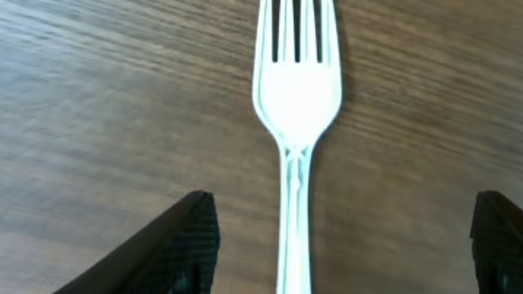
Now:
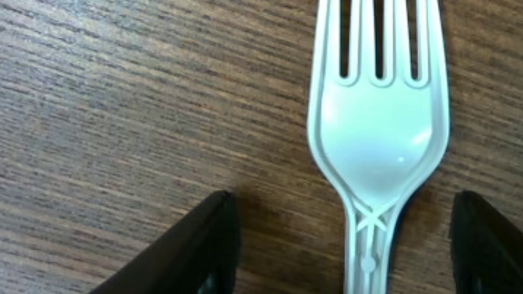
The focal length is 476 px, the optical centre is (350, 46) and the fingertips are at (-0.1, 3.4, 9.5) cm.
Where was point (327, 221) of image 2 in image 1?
[268, 158]
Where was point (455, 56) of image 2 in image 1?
[349, 49]
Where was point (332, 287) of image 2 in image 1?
[272, 200]
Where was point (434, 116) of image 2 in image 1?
[335, 88]
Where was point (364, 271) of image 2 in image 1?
[293, 189]
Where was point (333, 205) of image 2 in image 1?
[272, 147]
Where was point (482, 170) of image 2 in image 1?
[369, 122]
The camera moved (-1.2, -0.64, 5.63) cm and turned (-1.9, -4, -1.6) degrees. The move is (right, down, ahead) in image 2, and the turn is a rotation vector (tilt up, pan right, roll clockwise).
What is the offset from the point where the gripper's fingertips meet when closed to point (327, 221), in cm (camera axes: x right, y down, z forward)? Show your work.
Match in image 1: (268, 158)
Lens distortion: small
With the camera's turn undone = (268, 158) rotated by (1.9, 4, 1.6) degrees = (300, 139)
Shift in y = 139 − 221 = -82 px
Pixels from centre = 139 − 46 = 93 px
Depth = (focal length × move down − pixels from centre × move ahead) / shift = (476 × (-0.64) − 93 × 5.63) / (-82) = (-304.64 − 523.59) / (-82) = -828.23 / (-82) = 10.1 cm
Right of the camera = (x − centre x) × depth / focal length = (327 − 350) × 10.1 / 476 = -0.5 cm
Down from the camera = (y − centre y) × depth / focal length = (221 − 46) × 10.1 / 476 = 3.7 cm
From the fingertips = (right, down, depth) − fingertips = (-0.5, 3.7, 10.1) − (-0.1, 3.4, 9.5) = (-0.4, 0.3, 0.6) cm
Would the fingertips close on that exact spot? yes
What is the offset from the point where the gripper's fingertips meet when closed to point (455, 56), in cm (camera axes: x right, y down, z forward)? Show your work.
Match in image 1: (349, 49)
Lens distortion: small
With the camera's turn undone = (349, 49) rotated by (1.9, 4, 1.6) degrees = (382, 34)
Shift in x = 382 − 455 = -73 px
Pixels from centre = 382 − 350 = 32 px
Depth = (focal length × move right − pixels from centre × move ahead) / shift = (476 × (-1.2) − 32 × 5.63) / (-73) = (-571.2 − 180.16) / (-73) = -751.36 / (-73) = 10.3 cm
Right of the camera = (x − centre x) × depth / focal length = (455 − 350) × 10.3 / 476 = 2.3 cm
Down from the camera = (y − centre y) × depth / focal length = (56 − 46) × 10.3 / 476 = 0.2 cm
From the fingertips = (right, down, depth) − fingertips = (2.3, 0.2, 10.3) − (-0.1, 3.4, 9.5) = (2.4, -3.2, 0.8) cm
Would the fingertips close on that exact spot? no
